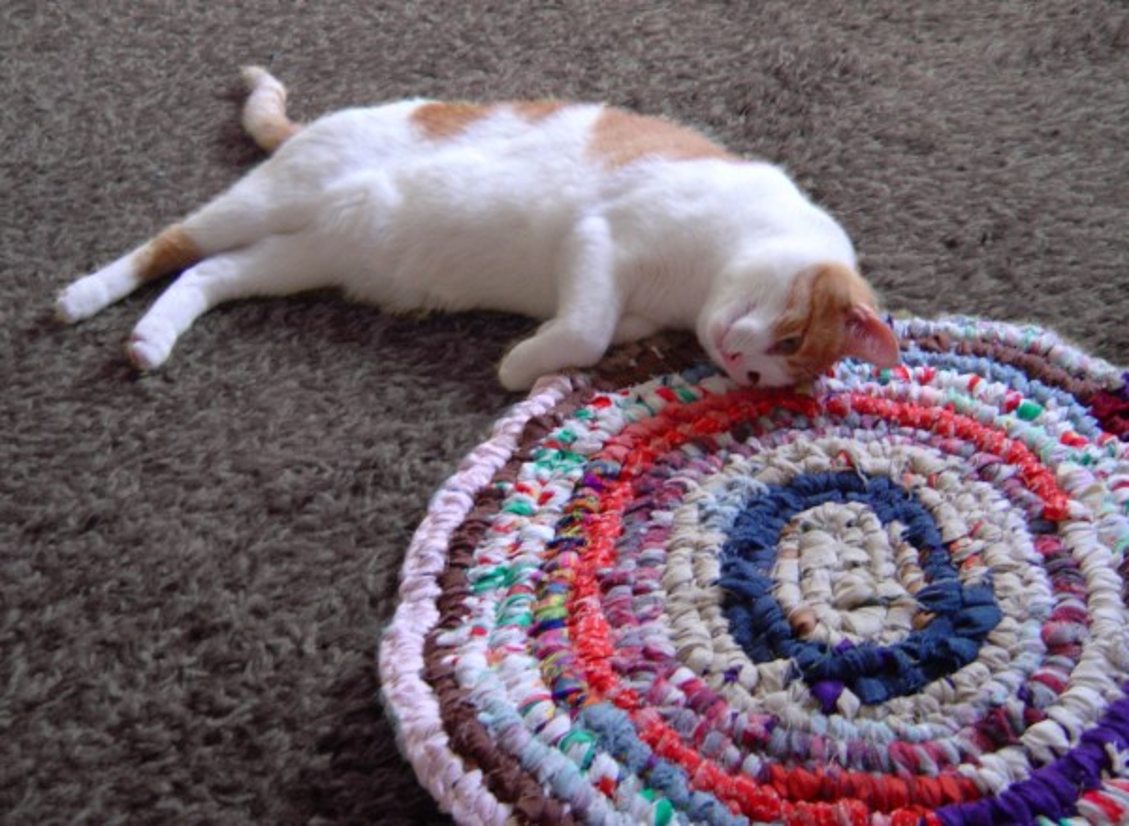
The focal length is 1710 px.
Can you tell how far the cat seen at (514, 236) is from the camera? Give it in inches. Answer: 49.5 inches.
